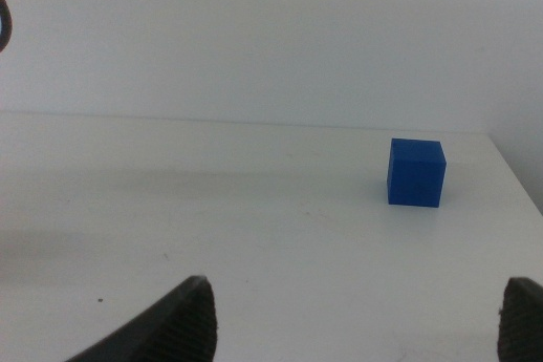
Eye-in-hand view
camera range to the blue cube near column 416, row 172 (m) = 0.451
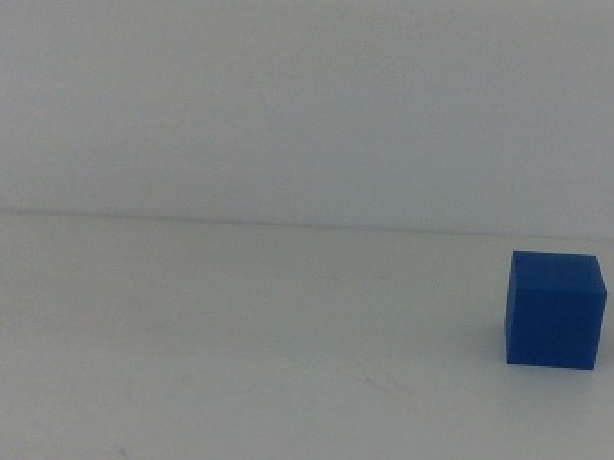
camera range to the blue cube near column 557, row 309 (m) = 0.450
